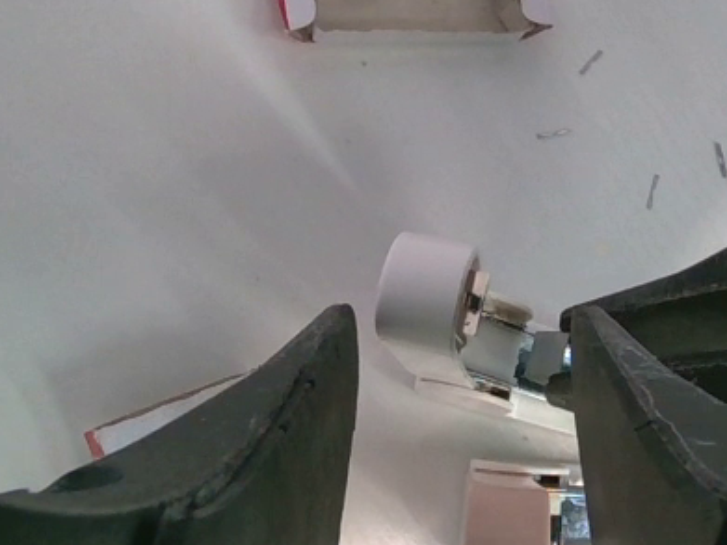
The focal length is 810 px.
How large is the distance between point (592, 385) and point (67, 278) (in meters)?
0.126

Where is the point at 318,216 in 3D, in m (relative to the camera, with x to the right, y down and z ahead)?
(-0.011, -0.015, 0.214)

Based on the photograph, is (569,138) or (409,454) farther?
(569,138)

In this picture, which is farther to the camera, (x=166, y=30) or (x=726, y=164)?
(x=726, y=164)

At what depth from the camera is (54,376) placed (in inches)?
7.45

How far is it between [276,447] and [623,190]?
18.9 cm

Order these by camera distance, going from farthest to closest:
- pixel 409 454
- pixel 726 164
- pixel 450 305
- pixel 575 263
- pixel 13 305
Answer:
pixel 726 164 > pixel 575 263 > pixel 409 454 > pixel 13 305 > pixel 450 305

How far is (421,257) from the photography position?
0.149 meters

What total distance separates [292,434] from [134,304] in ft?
0.367

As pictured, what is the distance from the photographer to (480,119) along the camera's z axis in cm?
23.4

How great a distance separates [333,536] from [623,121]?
0.180 m

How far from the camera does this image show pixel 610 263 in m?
0.242

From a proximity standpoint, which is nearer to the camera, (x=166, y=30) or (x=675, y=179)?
(x=166, y=30)

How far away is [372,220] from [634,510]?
139 mm

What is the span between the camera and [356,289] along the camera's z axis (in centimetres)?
21.4

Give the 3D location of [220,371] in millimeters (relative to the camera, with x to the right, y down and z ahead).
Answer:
(-33, 23, 201)

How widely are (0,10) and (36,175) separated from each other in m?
0.040

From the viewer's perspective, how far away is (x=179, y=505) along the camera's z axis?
65 millimetres

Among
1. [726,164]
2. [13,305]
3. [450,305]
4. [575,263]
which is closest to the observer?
[450,305]

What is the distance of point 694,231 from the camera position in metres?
0.254

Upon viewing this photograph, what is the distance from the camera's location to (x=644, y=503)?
0.273 feet

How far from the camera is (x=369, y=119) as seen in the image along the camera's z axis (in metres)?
0.222

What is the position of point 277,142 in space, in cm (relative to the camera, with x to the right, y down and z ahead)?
(-2.2, -3.4, 21.3)
